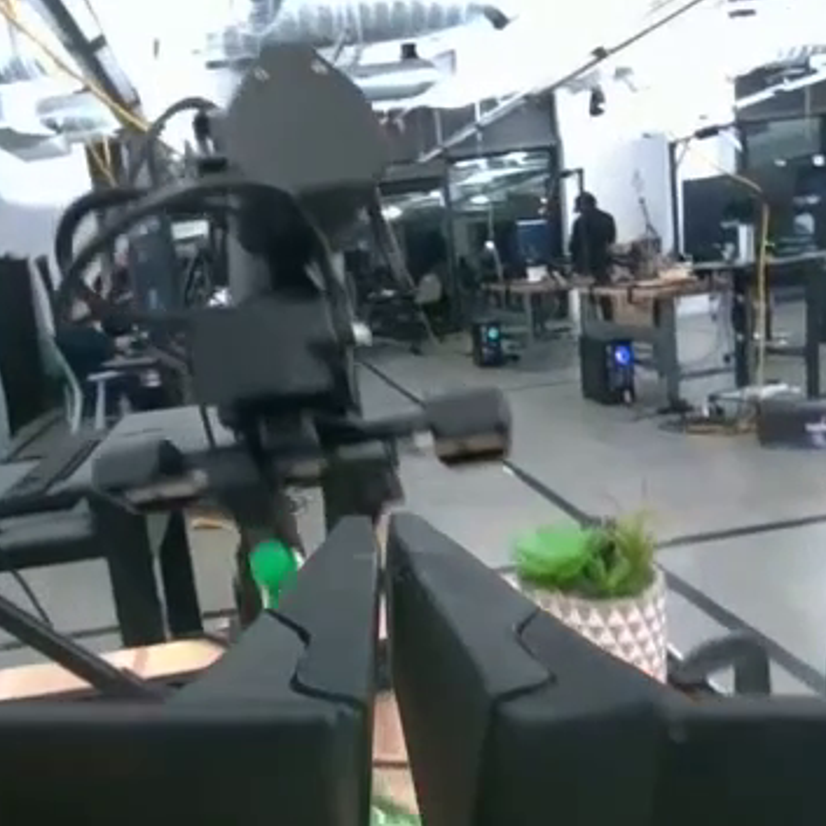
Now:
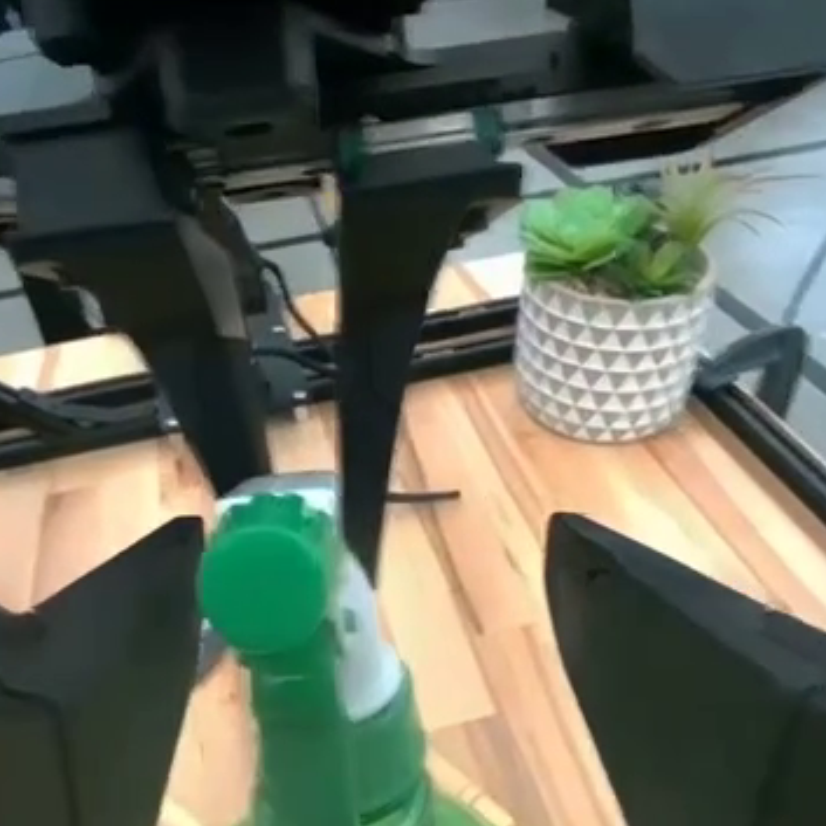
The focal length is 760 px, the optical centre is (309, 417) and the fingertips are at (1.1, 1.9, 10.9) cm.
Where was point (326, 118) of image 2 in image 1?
[322, 445]
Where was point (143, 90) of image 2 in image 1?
[254, 437]
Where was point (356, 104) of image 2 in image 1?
[334, 440]
